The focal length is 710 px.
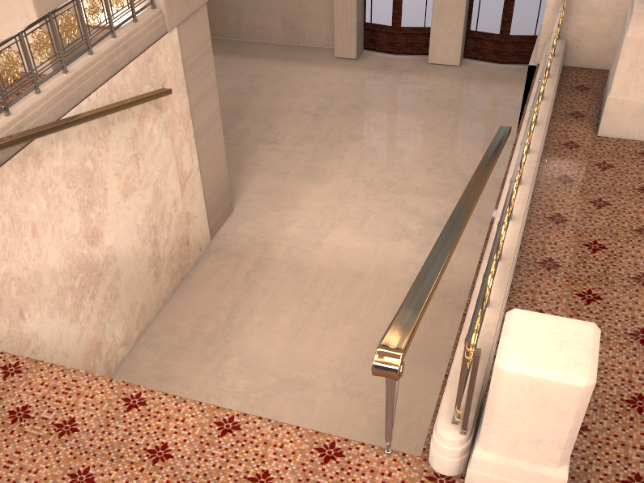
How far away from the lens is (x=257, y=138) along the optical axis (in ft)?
41.6

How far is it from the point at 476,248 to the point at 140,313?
15.0 feet

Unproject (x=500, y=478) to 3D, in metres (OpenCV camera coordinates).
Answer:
(0.83, 1.09, 3.22)

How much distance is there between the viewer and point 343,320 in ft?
28.8

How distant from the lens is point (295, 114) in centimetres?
1336

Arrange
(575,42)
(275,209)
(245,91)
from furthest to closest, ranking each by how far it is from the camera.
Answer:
(245,91), (275,209), (575,42)

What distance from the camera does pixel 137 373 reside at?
8114 mm

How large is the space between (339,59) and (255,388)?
9.18 metres

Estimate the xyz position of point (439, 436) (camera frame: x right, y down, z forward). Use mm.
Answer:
(556, 913, 3298)

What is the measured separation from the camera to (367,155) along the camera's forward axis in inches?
476

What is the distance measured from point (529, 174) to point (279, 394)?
12.8 ft

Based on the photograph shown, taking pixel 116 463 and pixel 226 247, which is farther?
pixel 226 247

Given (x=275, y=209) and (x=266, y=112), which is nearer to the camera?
(x=275, y=209)

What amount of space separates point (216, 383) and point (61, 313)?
191cm

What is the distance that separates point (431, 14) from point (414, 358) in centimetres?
871

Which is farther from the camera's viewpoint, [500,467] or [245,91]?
[245,91]

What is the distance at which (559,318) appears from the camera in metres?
3.09

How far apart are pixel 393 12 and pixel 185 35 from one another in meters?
7.09

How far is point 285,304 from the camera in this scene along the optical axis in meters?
9.06

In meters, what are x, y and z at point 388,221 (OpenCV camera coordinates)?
(0.95, -0.27, 10.50)

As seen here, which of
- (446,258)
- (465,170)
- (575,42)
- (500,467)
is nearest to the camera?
(500,467)

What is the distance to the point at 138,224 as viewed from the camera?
823cm

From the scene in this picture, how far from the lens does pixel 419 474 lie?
3.38 m
